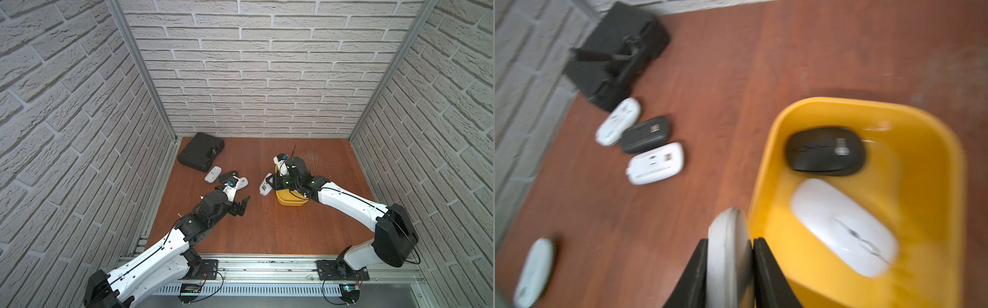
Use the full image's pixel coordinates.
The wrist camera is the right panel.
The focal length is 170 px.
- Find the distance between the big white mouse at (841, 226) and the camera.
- 20 centimetres
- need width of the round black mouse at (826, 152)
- 6 centimetres
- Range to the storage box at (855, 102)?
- 19 centimetres
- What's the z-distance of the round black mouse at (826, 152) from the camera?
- 22 centimetres
